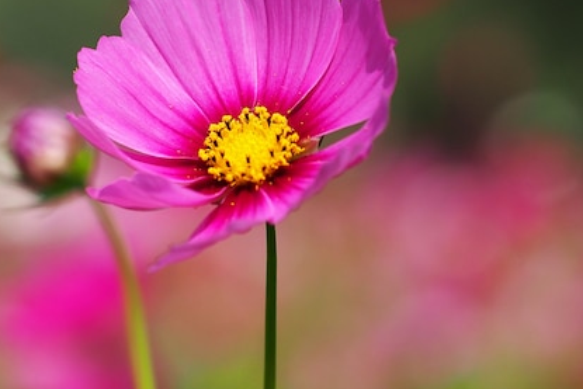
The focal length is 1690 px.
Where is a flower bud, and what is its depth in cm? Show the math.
Pixel: (49, 153)
Edges: (23, 111), (72, 191)
Span in the image = sqrt((72 - 23)^2 + (191 - 111)^2) = 94 px
Actual span: about 1.7 cm
Depth = focal length * actual span / span in the image = 1690 * 1.7 / 94 = 30.6 cm
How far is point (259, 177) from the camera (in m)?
0.255
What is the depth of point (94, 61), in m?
0.246
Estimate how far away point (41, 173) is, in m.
0.304
